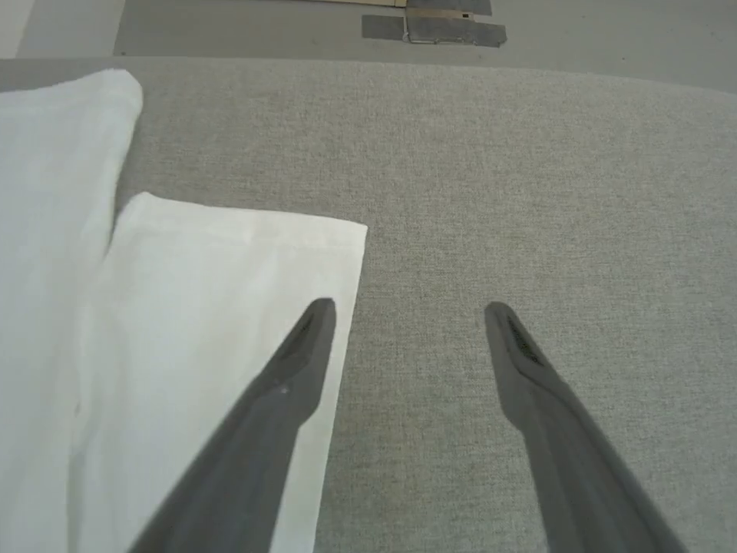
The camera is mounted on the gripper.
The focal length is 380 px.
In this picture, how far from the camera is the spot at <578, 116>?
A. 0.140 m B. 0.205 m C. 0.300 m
B
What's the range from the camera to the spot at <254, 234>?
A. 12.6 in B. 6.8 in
B
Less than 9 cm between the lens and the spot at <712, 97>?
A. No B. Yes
A
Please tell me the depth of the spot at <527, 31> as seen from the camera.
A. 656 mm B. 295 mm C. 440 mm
A
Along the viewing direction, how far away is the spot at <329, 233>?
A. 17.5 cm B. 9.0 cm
A
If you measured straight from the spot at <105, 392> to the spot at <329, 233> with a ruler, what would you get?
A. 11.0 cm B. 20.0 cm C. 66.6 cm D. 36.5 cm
A
